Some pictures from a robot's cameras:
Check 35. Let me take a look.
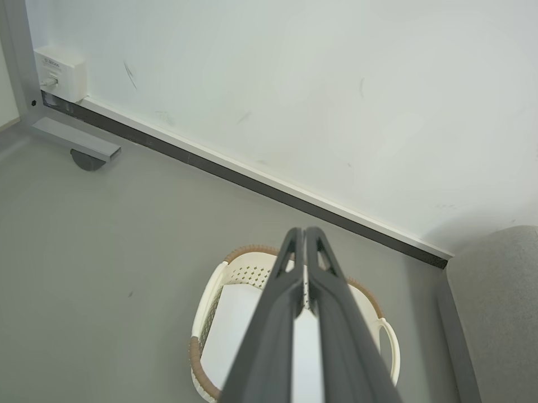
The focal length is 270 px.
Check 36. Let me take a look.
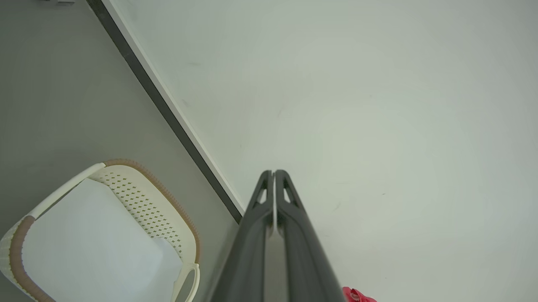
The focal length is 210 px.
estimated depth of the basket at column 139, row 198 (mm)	435
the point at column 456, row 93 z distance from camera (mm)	508
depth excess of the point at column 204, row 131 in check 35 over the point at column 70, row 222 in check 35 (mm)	145
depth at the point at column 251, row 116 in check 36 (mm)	631
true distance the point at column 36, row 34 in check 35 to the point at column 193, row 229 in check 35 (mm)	549
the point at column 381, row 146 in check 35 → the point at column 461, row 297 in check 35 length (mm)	401
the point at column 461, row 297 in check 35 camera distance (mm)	577
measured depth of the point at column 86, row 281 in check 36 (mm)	320
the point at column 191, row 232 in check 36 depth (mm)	474
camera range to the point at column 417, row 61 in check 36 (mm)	487
